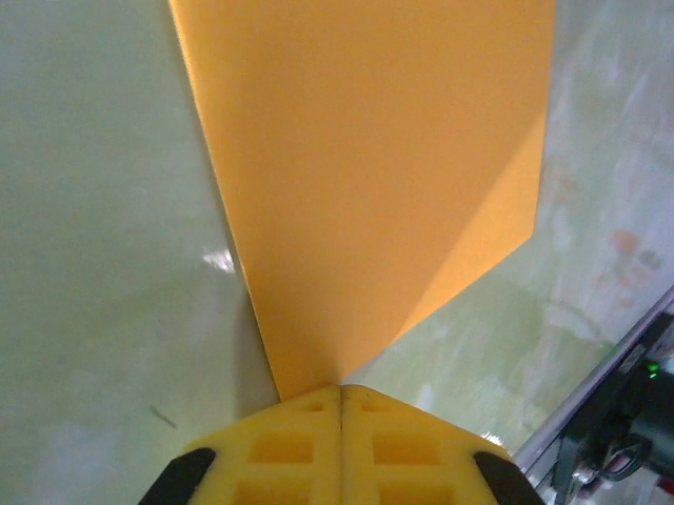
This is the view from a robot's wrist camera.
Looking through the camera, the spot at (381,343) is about 10 centimeters away.
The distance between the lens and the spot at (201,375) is 7 centimeters.
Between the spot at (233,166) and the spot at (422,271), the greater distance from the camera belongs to the spot at (422,271).
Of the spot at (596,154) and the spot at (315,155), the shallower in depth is the spot at (315,155).
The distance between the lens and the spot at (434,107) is 9 centimeters.
